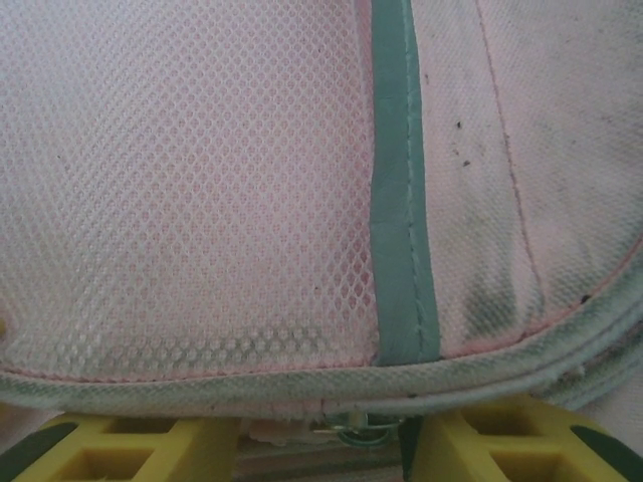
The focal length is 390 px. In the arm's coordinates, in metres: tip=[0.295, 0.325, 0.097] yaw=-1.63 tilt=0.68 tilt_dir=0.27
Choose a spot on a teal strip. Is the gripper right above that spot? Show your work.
Teal strip: at (400, 251)
Where the gripper would land: (327, 388)
Offset right in the picture: about 0.020 m
Offset up in the picture: about 0.028 m
Picture right, in the arm's axes = (cos(yaw), sin(yaw)) = (cos(-1.63), sin(-1.63)) = (-0.059, -0.998)
Picture up, in the arm's axes = (-sin(yaw), cos(yaw)) = (0.998, -0.059)
Move = offset right * picture right + offset up * picture up = 0.020 * (-0.059, -0.998) + 0.028 * (0.998, -0.059) = (0.027, -0.022) m
Target = tip + move = (0.295, 0.325) + (0.027, -0.022) = (0.322, 0.303) m
Distance to move = sqrt(0.027^2 + (-0.022)^2) = 0.035 m
Lined up (within 0.02 m)? 0.035 >= 0.02, so no
